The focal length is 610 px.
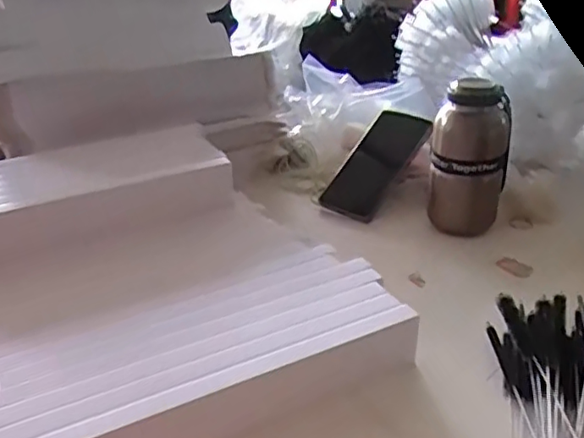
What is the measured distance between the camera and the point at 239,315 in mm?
488

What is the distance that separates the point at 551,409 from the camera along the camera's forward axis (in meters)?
0.441

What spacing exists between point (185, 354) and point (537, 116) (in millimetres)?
483

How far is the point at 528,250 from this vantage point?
647 mm

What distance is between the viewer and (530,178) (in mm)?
696

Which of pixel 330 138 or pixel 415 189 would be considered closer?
pixel 415 189

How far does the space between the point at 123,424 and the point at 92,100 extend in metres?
0.394

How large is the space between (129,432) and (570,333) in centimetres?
34.4

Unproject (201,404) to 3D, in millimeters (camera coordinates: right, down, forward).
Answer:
(-61, 125, 414)

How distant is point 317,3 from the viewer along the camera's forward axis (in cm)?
105.0

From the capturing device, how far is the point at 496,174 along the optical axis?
0.646 meters

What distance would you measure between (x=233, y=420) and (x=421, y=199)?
0.392m

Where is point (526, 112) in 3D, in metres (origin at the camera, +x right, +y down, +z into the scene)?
(0.263, -0.119, 0.688)

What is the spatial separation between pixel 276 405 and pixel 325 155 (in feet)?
1.435

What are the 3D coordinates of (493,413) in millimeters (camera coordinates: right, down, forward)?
(148, 143, 451)

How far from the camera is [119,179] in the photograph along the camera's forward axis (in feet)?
1.973

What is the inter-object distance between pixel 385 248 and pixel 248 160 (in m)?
0.226

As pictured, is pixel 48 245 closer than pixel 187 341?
No

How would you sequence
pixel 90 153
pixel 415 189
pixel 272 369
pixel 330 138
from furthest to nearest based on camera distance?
pixel 330 138 → pixel 415 189 → pixel 90 153 → pixel 272 369

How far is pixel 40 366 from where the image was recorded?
446mm

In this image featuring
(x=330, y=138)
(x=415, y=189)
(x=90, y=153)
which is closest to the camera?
(x=90, y=153)

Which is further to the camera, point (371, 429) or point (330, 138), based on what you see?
point (330, 138)

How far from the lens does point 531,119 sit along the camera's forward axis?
2.268ft
